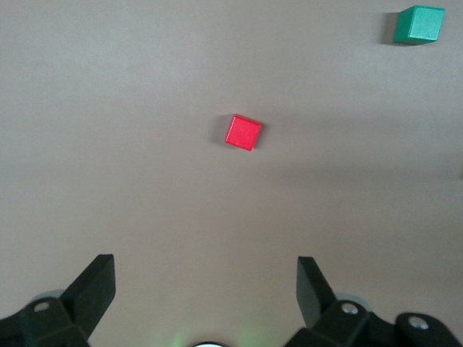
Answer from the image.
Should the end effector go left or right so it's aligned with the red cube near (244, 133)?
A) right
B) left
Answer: A
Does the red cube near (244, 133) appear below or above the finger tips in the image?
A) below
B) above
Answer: B
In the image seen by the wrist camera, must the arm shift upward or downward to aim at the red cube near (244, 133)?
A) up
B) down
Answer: A
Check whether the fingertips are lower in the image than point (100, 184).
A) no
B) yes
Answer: B
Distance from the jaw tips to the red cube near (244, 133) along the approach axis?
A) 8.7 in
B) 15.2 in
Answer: B
